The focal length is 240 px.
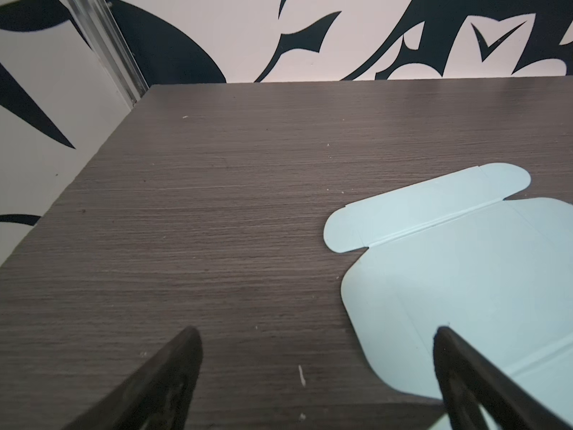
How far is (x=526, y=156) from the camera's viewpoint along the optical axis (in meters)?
0.232

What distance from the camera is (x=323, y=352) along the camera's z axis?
15.3cm

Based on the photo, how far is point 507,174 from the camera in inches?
8.67

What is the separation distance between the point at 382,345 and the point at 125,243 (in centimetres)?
21.8

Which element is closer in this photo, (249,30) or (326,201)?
(326,201)

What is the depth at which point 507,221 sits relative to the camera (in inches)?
7.46

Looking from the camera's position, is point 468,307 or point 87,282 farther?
point 87,282

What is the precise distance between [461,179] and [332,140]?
14.4 cm

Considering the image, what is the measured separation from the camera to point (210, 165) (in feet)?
0.912

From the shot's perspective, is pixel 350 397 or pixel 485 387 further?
pixel 350 397

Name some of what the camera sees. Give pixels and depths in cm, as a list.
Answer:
- blue sheet [483, 278]: 16.5 cm

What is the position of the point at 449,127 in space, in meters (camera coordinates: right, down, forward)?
(0.206, -0.102, 0.276)

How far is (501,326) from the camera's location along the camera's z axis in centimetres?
14.6

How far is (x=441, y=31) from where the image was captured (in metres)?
0.342

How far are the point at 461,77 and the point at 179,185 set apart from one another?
478 mm

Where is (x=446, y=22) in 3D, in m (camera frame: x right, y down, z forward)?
(0.247, -0.278, 0.334)

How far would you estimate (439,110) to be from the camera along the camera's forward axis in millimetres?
300

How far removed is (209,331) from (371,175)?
7.55 inches
